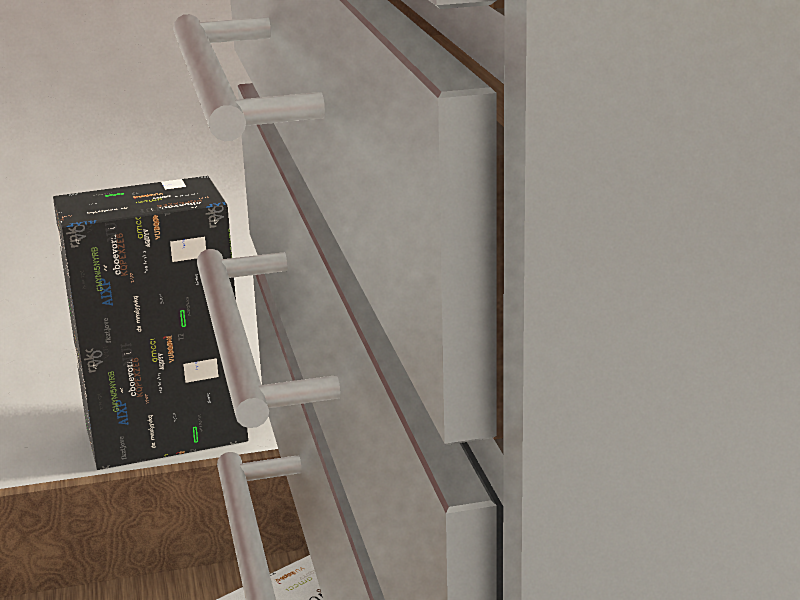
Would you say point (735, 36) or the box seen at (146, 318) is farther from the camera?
The box seen at (146, 318) is farther.
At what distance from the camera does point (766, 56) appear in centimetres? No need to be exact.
25 cm or so.
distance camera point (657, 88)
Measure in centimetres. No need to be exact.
25 cm.
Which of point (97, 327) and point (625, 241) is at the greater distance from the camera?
Point (97, 327) lies farther out.
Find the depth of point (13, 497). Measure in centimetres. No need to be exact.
70 cm, roughly.
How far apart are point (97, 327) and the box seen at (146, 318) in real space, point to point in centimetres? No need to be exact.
3 cm or so.
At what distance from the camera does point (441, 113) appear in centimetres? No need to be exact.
Maybe 26 cm.
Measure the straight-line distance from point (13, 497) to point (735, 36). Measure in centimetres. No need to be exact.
55 cm
